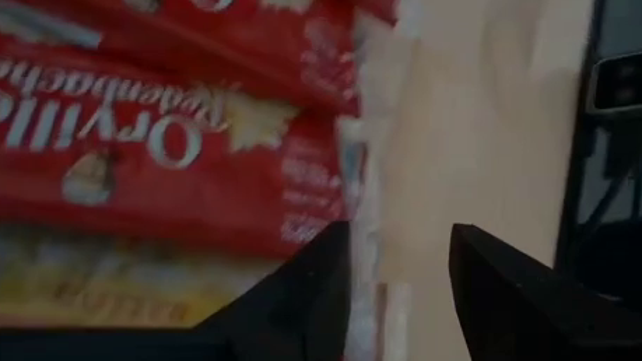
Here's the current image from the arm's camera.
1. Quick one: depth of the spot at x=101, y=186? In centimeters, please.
12.5 centimeters
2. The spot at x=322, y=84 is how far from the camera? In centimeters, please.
16.8 centimeters
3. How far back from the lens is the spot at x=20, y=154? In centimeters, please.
11.7 centimeters
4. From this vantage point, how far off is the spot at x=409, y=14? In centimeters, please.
22.9 centimeters
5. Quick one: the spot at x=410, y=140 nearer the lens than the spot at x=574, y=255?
Yes
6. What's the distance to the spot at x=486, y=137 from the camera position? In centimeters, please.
25.4 centimeters
